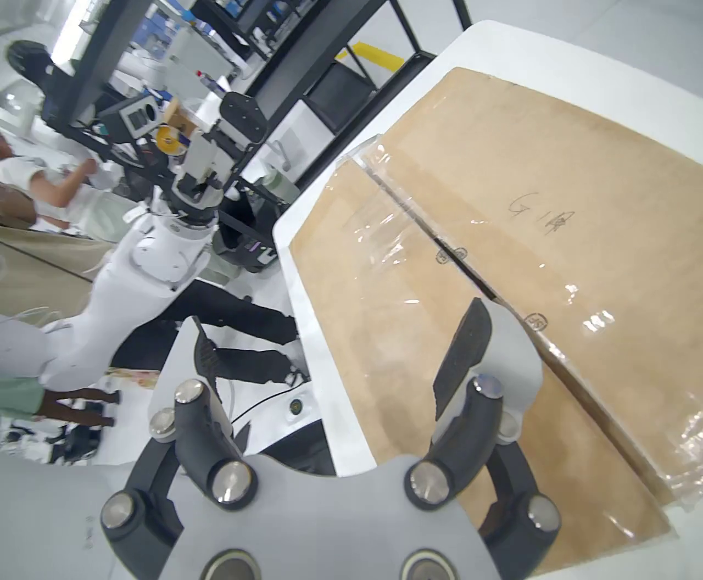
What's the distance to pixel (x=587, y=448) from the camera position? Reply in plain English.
Relative to the camera, pixel (x=587, y=448) sits at a depth of 110 mm.

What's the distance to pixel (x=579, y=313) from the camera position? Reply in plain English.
Relative to the camera, pixel (x=579, y=313) sits at a depth of 129 mm.

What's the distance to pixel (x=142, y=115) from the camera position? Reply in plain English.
Relative to the camera, pixel (x=142, y=115) sits at a depth of 290 mm.

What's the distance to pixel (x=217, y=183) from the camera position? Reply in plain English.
Relative to the camera, pixel (x=217, y=183) sits at a depth of 316 mm.

